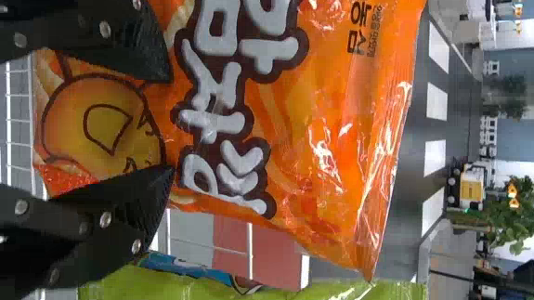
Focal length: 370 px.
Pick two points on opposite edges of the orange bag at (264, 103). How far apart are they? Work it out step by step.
True size: about 19.8 cm
Edge pixels: (37, 103), (409, 104)
Size in the image = sqrt((409 - 37)^2 + (104 - 103)^2) = 372 px
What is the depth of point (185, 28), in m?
0.18
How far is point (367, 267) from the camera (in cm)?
17.0
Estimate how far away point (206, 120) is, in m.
0.18
